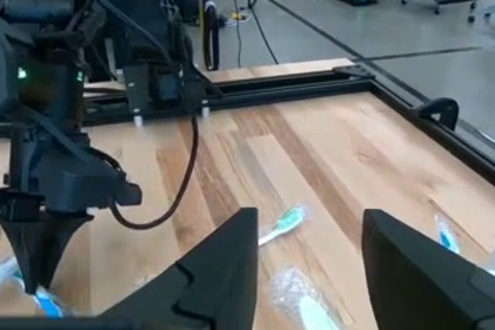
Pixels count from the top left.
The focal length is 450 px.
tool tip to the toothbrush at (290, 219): 404 millimeters
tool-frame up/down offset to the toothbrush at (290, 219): down by 197 millimeters
